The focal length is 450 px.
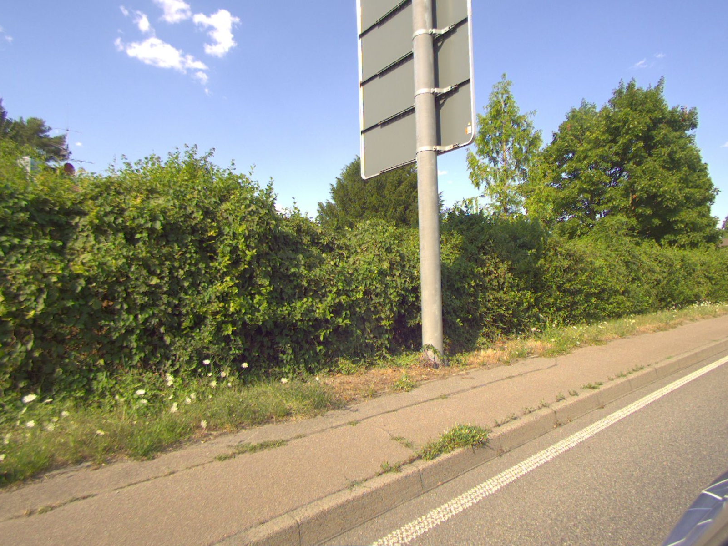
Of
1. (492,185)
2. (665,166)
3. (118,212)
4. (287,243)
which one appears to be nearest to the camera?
(118,212)

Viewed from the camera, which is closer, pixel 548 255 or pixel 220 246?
pixel 220 246

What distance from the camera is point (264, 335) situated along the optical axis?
5681 mm

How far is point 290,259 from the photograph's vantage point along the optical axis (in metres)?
5.67

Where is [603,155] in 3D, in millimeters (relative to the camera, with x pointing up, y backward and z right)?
(5437, -21919, 11486)

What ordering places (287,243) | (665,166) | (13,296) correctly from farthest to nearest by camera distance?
(665,166) > (287,243) > (13,296)

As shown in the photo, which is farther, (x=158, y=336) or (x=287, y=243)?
(x=287, y=243)

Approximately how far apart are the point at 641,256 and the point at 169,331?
46.6ft

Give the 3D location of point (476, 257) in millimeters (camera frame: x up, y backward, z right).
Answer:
(266, -8286, 2047)

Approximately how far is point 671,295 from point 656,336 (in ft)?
21.9

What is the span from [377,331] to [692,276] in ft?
49.5

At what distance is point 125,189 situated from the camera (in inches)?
190

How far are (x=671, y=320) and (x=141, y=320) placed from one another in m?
12.4

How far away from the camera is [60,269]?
405 centimetres

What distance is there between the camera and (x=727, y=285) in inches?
719

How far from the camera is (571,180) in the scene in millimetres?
23375

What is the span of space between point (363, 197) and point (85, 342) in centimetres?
1463

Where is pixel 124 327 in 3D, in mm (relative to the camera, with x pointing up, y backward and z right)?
(-511, -4349, -2330)

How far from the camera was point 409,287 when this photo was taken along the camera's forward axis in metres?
6.95

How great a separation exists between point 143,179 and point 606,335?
28.7 ft

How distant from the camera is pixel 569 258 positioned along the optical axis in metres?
9.86

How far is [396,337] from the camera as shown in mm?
7255

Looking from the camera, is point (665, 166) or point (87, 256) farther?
point (665, 166)
